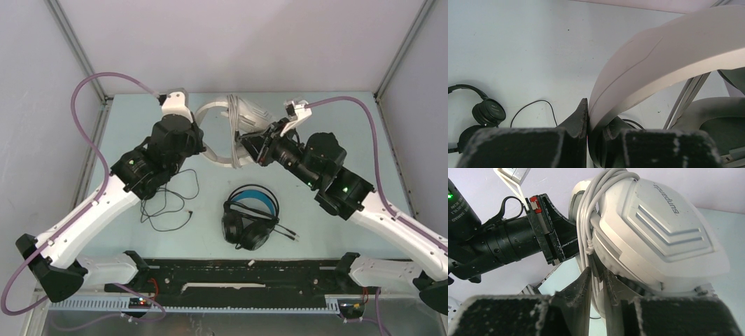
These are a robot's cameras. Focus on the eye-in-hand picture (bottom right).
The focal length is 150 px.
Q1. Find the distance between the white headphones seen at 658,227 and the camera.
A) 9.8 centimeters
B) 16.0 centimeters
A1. A)

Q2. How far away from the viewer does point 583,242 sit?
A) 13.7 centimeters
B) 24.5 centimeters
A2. A)

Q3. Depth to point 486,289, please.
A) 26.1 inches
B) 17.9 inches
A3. A)

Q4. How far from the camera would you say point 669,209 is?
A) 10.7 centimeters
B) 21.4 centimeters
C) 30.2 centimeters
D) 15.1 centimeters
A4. A)

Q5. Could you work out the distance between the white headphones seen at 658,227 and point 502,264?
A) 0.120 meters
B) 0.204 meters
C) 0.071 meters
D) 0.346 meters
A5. B)

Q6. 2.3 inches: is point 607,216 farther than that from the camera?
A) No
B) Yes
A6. B)

